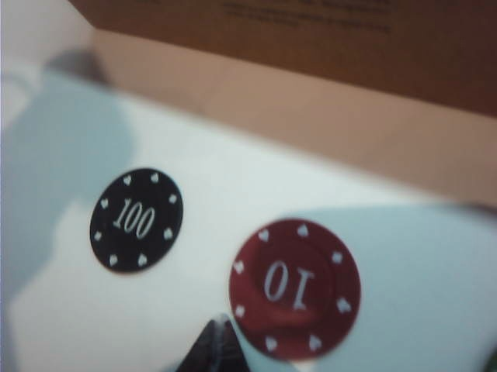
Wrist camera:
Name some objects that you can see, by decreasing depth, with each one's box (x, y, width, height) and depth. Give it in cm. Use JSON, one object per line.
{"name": "black poker chip", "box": [89, 168, 93, 104], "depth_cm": 13.0}
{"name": "red poker chip", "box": [229, 219, 131, 141], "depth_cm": 10.4}
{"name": "brown cardboard box", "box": [70, 0, 427, 115], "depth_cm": 8.7}

